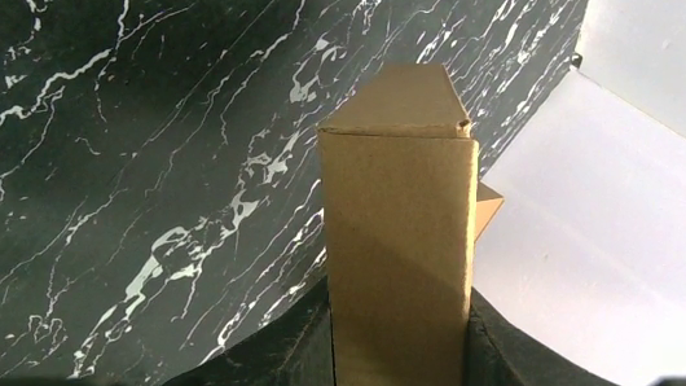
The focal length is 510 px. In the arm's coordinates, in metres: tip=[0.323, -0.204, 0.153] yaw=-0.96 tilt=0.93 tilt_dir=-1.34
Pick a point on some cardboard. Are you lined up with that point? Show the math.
Cardboard: pixel (398, 149)
Going straight down, the gripper lands at: (109, 57)
Error right in the picture ≈ 0.009 m
Error up in the picture ≈ 0.060 m, ignoring height (the point only appears below the landing spot because of the viewpoint)
Picture right, in the arm's axes = (cos(yaw), sin(yaw)) = (cos(-0.96), sin(-0.96)) = (0.574, -0.819)
Picture up, in the arm's axes = (-sin(yaw), cos(yaw)) = (0.819, 0.574)
Move = error right × picture right + error up × picture up = 0.009 × (0.574, -0.819) + 0.060 × (0.819, 0.574) = (0.054, 0.027) m
Goal = tip + move = (0.323, -0.204) + (0.054, 0.027) = (0.377, -0.177) m
Length of the move = √(0.054² + 0.027²) = 0.060 m
Lined up (within 0.02 m)? 0.060 ≥ 0.02, so no
